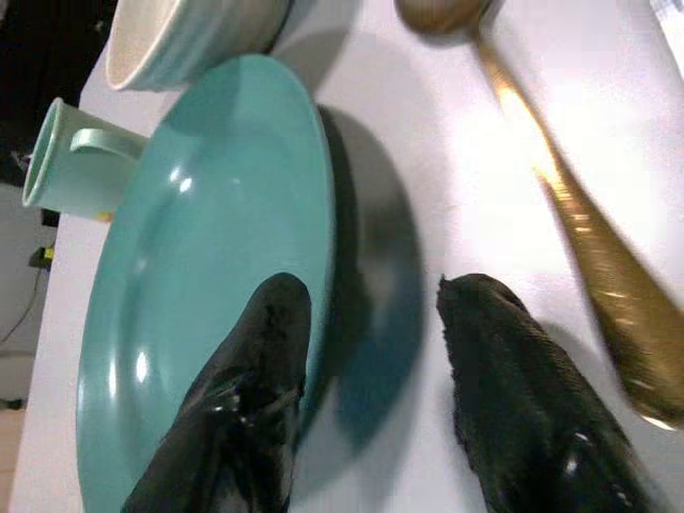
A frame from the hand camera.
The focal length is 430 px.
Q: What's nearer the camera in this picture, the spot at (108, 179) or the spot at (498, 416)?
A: The spot at (498, 416) is in front.
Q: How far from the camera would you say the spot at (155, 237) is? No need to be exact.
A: 0.26 metres or so.
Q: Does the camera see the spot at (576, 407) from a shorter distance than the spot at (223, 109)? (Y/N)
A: Y
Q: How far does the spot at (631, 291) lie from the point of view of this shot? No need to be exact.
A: The camera is 0.09 metres from the spot at (631, 291).
